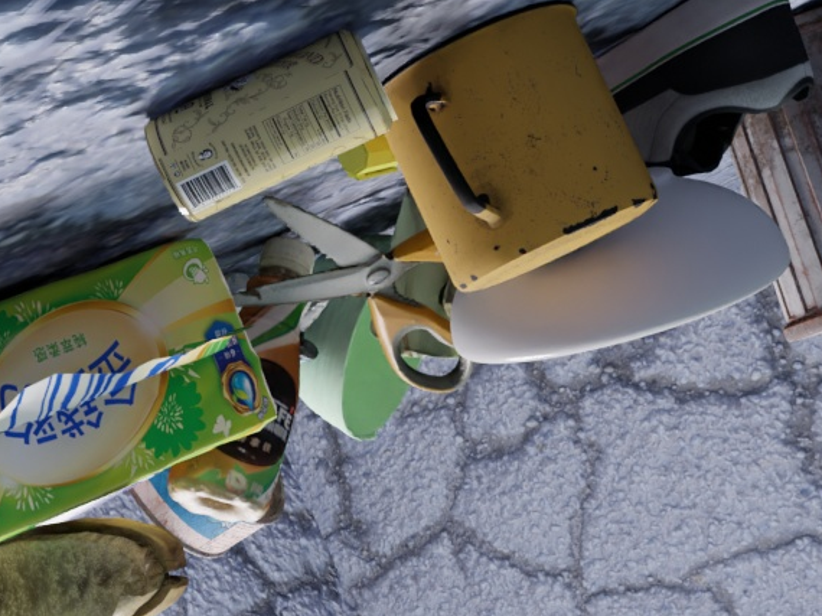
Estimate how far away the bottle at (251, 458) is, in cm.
76.5
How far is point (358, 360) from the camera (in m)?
0.906
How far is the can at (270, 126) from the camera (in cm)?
45.5
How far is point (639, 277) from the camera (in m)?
0.648
